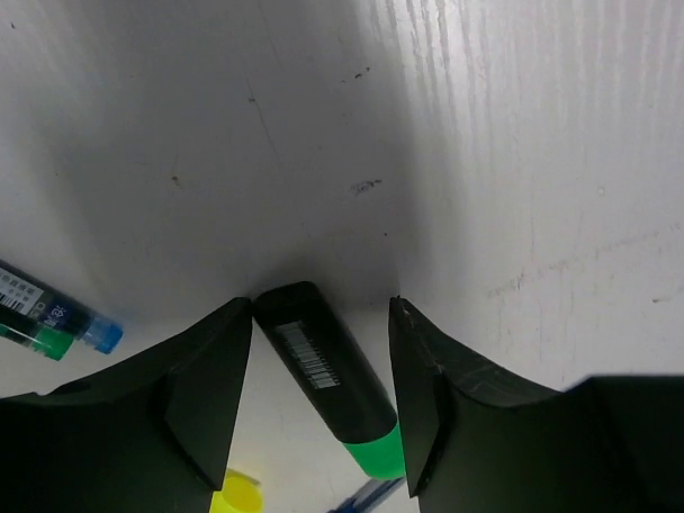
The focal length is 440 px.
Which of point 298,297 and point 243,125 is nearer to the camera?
point 243,125

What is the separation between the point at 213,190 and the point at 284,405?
0.100m

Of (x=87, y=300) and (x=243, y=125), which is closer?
(x=243, y=125)

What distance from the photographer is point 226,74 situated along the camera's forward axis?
107 millimetres

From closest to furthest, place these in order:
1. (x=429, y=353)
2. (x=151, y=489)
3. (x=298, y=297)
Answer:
1. (x=151, y=489)
2. (x=429, y=353)
3. (x=298, y=297)

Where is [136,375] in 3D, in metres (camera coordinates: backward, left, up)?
(-0.081, 0.038, -0.022)

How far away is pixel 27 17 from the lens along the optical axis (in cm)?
9.7

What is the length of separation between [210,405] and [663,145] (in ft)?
0.462

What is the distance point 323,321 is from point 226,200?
0.048 m

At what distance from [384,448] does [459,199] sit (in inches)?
4.00

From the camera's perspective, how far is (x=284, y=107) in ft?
0.370

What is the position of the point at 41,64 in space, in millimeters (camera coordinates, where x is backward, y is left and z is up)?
(-103, 72, 46)

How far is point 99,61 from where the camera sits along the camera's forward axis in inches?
4.07

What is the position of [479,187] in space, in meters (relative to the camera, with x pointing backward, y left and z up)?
(-0.130, -0.040, 0.020)

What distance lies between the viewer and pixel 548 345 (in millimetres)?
172

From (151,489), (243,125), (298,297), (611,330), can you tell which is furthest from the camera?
(611,330)

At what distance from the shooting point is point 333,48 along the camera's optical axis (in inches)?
4.16

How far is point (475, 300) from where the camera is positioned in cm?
15.6

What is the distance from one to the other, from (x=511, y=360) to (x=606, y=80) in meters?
0.106

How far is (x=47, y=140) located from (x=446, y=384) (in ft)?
0.376

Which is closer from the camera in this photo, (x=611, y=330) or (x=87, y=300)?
(x=87, y=300)

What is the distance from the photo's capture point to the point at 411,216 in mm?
134

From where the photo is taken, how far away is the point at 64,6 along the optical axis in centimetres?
9.7
